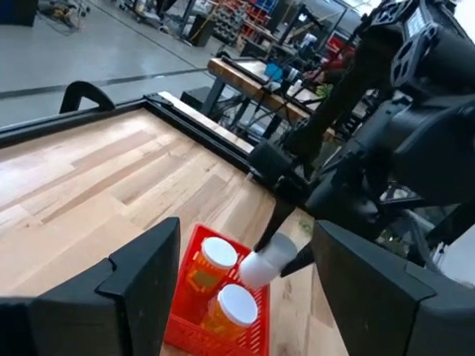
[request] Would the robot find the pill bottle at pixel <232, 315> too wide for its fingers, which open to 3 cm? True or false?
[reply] true
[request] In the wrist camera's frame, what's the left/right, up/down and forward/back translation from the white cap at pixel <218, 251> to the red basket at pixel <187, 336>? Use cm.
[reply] left: 3.0, then down: 6.9, then back: 7.0
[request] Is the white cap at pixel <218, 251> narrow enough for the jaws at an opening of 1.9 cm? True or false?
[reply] false
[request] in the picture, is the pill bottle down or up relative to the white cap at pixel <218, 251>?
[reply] down
